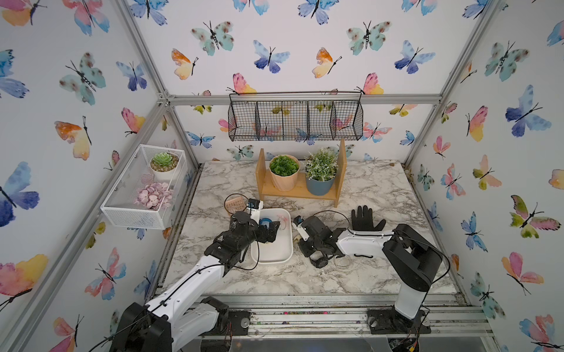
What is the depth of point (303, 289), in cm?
82.6
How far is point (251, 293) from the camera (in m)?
0.822
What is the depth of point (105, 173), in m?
0.671
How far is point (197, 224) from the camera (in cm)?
100.5
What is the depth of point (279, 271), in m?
0.868
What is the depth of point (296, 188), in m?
1.032
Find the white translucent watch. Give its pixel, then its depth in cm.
(342, 262), 89.0 cm
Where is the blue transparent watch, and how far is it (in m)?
(263, 221), 0.992 m
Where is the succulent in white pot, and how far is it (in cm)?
(163, 164), 72.2 cm
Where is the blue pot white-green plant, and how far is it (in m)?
(322, 164), 0.895 m
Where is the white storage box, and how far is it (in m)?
(280, 251), 0.942 m
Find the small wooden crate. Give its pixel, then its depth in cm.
(238, 204), 105.8 cm
